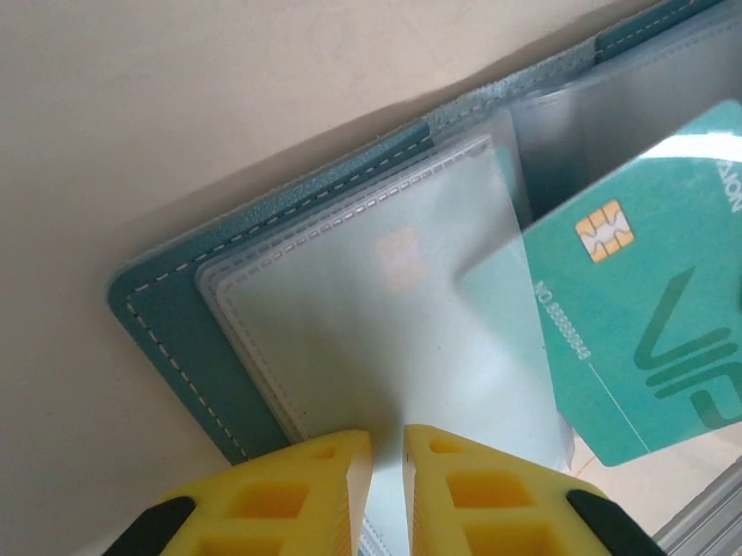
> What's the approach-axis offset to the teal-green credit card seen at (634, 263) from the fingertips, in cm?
Close to 1.2 cm.
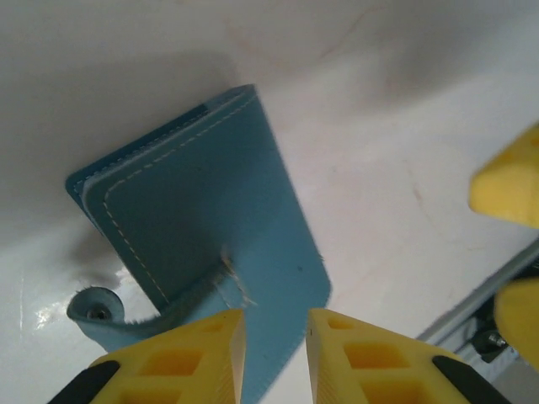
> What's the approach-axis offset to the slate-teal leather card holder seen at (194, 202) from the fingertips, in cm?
Close to 2.5 cm.
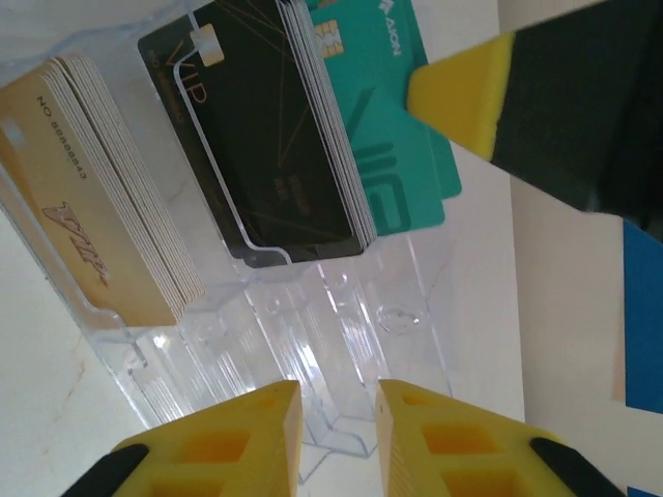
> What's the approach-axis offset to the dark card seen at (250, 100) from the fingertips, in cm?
Close to 7.3 cm.
